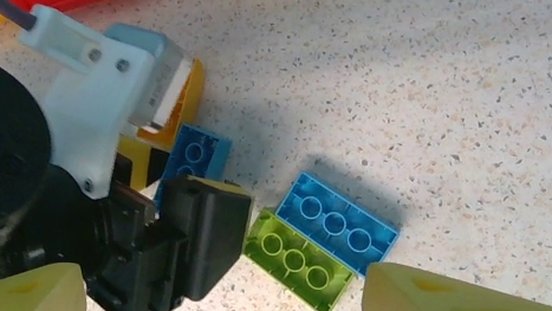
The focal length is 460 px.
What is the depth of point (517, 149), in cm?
25.1
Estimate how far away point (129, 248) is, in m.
0.197
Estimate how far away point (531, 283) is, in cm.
23.9
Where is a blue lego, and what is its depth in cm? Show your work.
Location: (359, 239)
Opposite edges: (289, 193), (384, 256)
Size in pixels = √((384 − 289)² + (256 − 193)²) = 114 px
Real size ≈ 6.3 cm
Depth = focal length × real size / size in pixels = 460 × 6.3 / 114 = 25.4 cm
